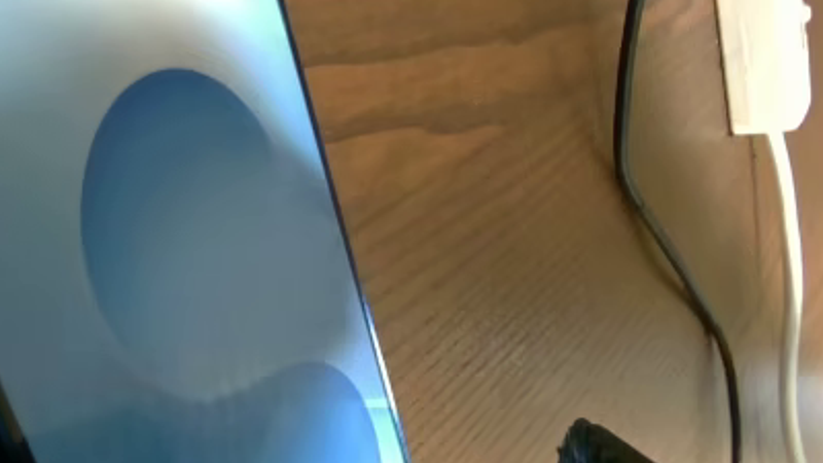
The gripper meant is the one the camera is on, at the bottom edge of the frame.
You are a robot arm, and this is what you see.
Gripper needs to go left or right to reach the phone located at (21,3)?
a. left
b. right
a.

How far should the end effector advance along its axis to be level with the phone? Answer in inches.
0.3 inches.

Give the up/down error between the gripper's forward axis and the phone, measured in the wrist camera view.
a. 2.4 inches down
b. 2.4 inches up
b.

